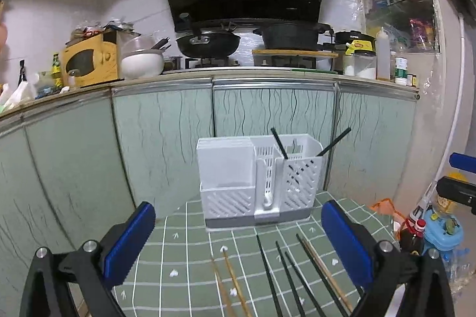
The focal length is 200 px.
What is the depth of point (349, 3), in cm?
92.6
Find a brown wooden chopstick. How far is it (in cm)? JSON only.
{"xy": [227, 260], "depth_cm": 32.6}
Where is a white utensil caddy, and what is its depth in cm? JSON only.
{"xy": [248, 185], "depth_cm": 37.9}
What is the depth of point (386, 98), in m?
0.616
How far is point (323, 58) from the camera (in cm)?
84.4
